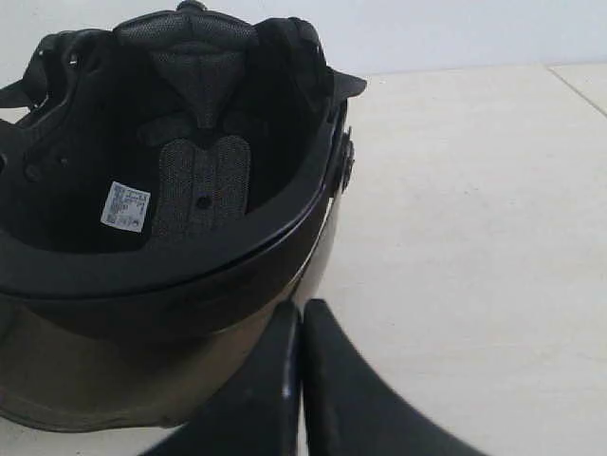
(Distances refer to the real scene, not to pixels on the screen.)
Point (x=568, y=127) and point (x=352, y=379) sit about five hundred fifty-one millimetres from each other.
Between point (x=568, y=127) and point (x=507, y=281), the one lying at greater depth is point (x=568, y=127).
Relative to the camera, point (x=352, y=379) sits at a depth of eighty millimetres.
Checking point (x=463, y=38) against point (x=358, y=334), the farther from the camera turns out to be point (x=463, y=38).
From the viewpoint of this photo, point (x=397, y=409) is seventy-one millimetres away.
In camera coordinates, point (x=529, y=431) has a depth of two hundred sixty-one millimetres.
